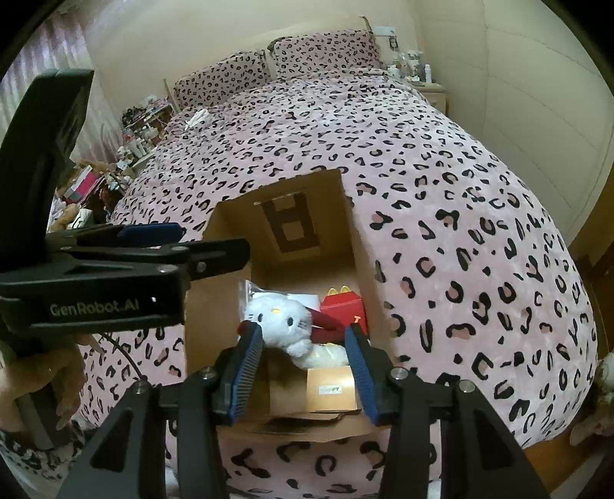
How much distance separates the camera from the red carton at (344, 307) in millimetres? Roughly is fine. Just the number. 280
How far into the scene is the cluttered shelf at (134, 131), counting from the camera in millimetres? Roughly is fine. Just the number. 1383
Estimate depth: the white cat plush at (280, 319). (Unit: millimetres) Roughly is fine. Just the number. 222
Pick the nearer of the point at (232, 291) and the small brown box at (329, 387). small brown box at (329, 387)
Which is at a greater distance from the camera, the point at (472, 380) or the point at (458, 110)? point at (458, 110)
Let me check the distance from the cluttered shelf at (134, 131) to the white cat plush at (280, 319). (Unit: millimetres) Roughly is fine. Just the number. 2177
